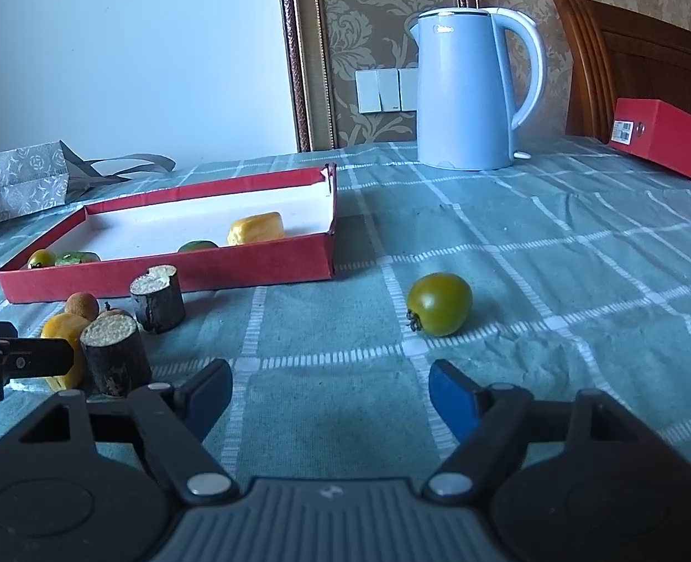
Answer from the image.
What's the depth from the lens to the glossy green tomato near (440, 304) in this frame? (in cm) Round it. 21 cm
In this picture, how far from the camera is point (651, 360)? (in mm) 176 mm
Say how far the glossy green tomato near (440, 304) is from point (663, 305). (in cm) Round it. 16 cm
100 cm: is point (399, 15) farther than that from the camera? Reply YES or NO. NO
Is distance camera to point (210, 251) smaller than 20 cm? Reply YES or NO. NO
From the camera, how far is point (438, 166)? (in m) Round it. 0.55 m
